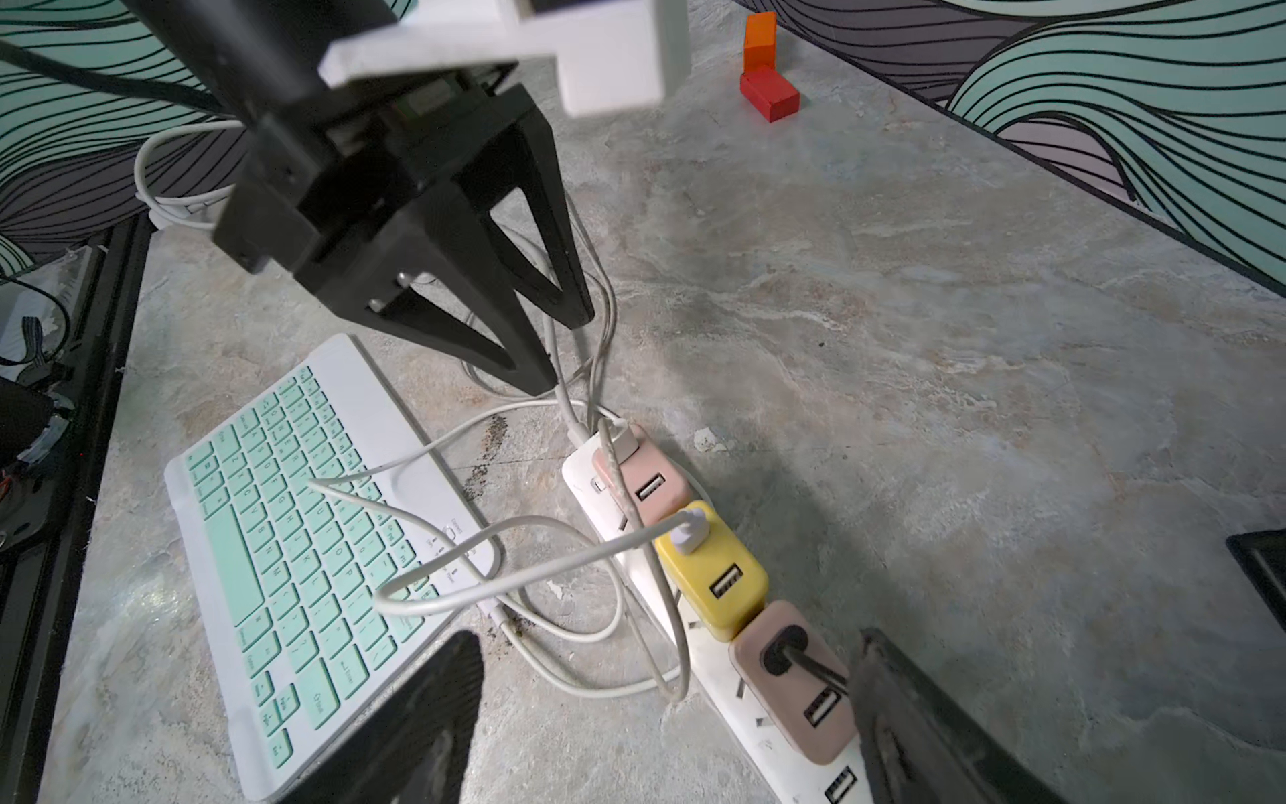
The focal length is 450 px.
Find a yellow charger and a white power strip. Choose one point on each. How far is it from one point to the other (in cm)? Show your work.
Yellow charger: at (721, 579), depth ≈ 16.4 cm
White power strip: at (779, 766), depth ≈ 16.1 cm
Gap across the image ≈ 6.4 cm
Depth gap = 16.4 - 16.1 = 0.3 cm
Total distance = √(gap across the image² + depth gap²) = √(6.4² + 0.3²) = 6.4 cm
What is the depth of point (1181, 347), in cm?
24.0
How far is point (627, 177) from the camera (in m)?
0.394
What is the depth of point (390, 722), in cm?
7.2
